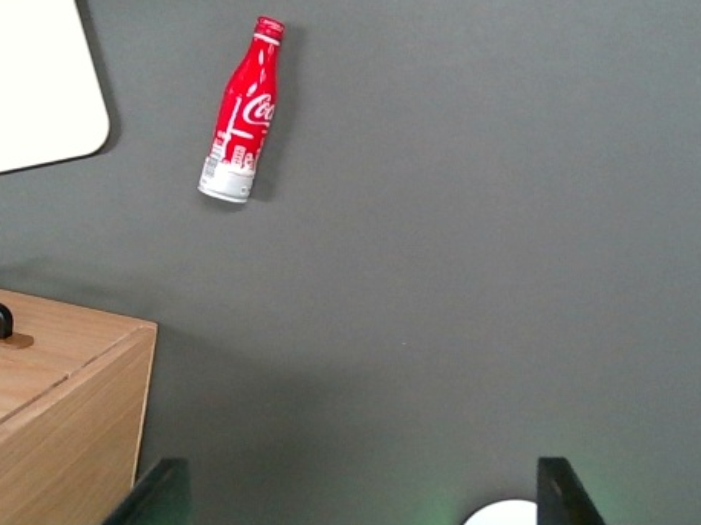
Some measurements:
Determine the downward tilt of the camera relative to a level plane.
79°.
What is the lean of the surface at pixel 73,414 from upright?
3°.
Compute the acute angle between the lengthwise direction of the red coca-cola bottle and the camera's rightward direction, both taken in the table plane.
73°.
